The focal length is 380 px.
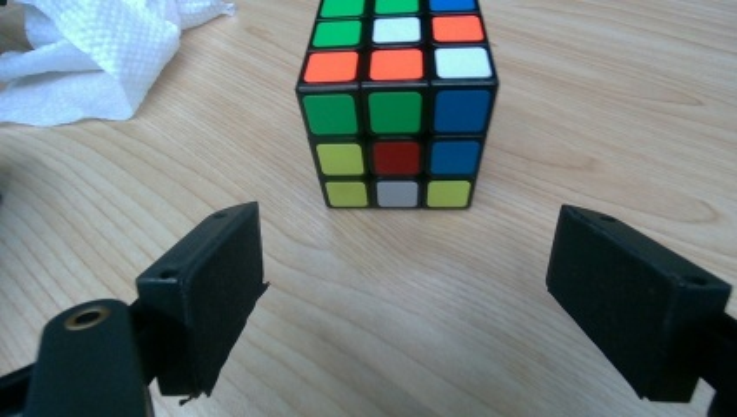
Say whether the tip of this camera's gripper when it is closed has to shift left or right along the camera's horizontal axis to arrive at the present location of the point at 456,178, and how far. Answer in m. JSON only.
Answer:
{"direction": "right", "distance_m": 0.021}

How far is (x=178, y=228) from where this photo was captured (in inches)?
5.88

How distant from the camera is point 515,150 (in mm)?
160

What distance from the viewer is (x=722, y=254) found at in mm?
125

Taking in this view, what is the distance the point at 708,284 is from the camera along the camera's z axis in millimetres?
60

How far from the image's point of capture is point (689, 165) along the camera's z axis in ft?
0.486

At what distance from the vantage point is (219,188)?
0.160 metres

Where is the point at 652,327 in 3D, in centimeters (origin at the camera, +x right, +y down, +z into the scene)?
(4.9, 2.1, 6.4)

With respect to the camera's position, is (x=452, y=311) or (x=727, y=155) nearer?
(x=452, y=311)

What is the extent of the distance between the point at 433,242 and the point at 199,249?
0.283ft

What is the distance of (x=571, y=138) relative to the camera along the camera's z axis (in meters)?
0.162

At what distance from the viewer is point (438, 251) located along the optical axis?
13.4 centimetres

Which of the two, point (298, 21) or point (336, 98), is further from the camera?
point (298, 21)

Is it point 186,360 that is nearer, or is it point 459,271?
point 186,360

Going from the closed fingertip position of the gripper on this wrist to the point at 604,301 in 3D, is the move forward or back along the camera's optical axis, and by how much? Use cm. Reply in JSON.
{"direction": "back", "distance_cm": 3.6}

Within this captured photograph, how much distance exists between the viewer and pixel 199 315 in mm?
66

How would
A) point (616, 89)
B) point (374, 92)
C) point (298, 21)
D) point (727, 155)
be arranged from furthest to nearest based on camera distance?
point (298, 21) > point (616, 89) > point (727, 155) > point (374, 92)

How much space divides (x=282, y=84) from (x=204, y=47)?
7.1cm

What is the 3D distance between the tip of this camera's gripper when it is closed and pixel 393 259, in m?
0.024

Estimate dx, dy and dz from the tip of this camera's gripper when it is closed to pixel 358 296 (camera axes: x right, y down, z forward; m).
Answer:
(-0.012, 0.023, 0.014)

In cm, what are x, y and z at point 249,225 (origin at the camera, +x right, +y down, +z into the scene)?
(-2.8, 0.4, 9.0)

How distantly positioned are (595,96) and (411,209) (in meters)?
0.109

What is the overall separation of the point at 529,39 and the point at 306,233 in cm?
16.7

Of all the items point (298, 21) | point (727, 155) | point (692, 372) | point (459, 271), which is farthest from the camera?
point (298, 21)

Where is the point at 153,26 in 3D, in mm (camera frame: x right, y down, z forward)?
(-111, -94, 195)

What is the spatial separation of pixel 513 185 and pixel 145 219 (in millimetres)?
149

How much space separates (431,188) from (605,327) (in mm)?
70
